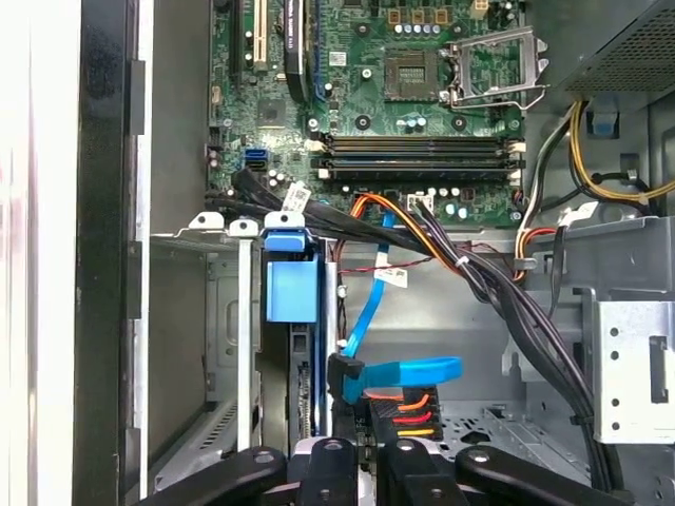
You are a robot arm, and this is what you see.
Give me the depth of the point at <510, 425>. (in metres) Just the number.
0.311
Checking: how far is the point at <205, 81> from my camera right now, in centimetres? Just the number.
31.9
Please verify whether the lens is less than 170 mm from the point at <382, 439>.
yes
